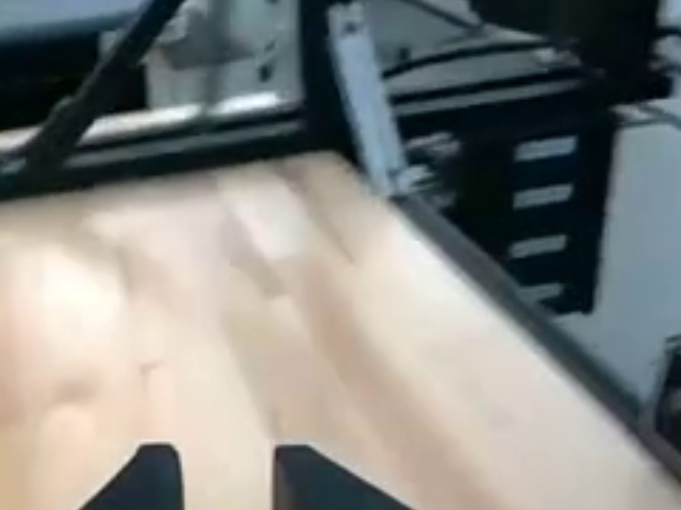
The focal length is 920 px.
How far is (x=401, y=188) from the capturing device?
2.130ft

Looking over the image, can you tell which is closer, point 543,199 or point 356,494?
point 356,494

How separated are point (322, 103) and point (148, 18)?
145 mm

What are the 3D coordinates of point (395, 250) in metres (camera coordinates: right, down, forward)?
(0.030, -0.002, 0.577)

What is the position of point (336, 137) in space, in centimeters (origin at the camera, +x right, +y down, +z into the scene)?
(-0.7, -8.9, 72.2)

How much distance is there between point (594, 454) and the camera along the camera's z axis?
394 millimetres

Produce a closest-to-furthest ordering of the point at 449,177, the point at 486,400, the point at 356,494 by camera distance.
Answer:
1. the point at 356,494
2. the point at 486,400
3. the point at 449,177

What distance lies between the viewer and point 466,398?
43.2cm

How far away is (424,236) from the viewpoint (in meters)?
0.592

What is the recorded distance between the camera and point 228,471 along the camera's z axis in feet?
1.250

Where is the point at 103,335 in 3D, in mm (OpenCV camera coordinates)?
(-129, 43, 484)

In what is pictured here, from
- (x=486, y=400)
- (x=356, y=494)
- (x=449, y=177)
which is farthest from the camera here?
(x=449, y=177)

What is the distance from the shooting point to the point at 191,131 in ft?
2.432

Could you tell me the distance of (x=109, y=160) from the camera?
691 mm

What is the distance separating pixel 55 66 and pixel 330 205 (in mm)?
459

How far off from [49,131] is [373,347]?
32.9 centimetres

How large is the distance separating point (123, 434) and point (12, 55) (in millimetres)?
651

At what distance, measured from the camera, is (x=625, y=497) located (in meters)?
0.370

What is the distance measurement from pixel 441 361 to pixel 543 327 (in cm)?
6.0

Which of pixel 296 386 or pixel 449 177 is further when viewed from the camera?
pixel 449 177

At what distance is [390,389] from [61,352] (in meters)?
0.172

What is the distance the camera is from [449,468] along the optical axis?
1.262ft
